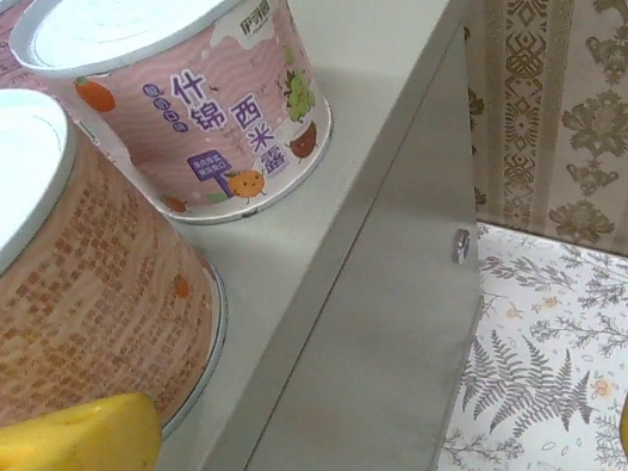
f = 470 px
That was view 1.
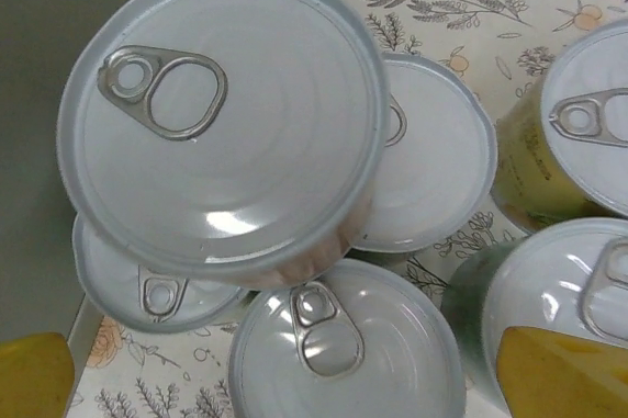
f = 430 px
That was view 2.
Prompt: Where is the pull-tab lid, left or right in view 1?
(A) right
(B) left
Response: B

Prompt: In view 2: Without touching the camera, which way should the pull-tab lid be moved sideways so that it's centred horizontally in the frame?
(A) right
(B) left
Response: A

